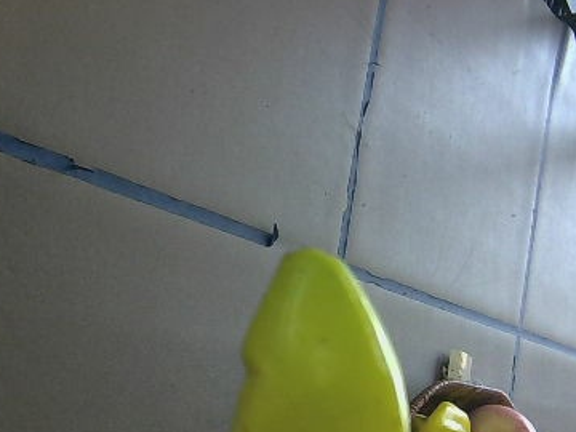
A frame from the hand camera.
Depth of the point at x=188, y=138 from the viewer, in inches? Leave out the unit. 18.8
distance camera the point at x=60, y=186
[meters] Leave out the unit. 0.400
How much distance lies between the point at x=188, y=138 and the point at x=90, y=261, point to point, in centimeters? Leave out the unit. 10.8
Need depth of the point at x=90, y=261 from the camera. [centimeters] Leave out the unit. 41.7
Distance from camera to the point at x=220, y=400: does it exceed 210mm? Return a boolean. True
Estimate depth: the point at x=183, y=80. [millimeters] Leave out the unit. 473
